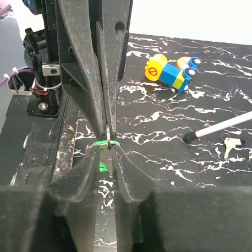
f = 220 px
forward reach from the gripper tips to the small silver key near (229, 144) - 0.18 m
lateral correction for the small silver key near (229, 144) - Right
